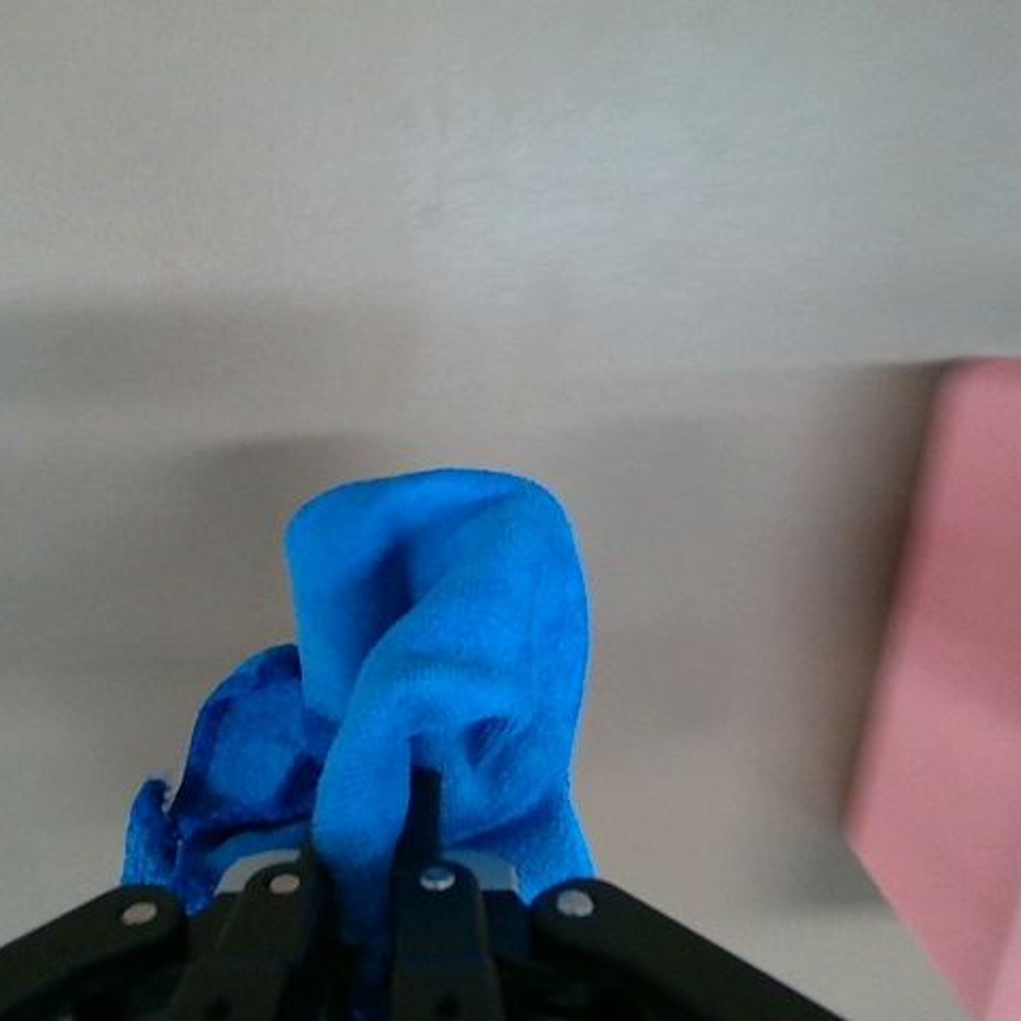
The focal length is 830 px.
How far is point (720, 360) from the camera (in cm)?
29.4
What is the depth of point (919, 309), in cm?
29.5
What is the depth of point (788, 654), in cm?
33.3
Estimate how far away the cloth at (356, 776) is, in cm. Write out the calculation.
True span ≈ 8.3 cm
Endpoints: (353, 484), (358, 946)
Span in pixels = √((358 - 353)² + (946 - 484)²) = 462 px
Depth = focal length × true span / span in pixels = 830 × 8.3 / 462 = 14.9 cm
